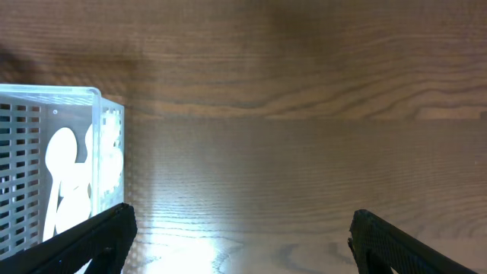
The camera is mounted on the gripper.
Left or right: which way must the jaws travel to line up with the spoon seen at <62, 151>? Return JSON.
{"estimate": "left"}
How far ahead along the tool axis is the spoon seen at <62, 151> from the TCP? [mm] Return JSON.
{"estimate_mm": 214}
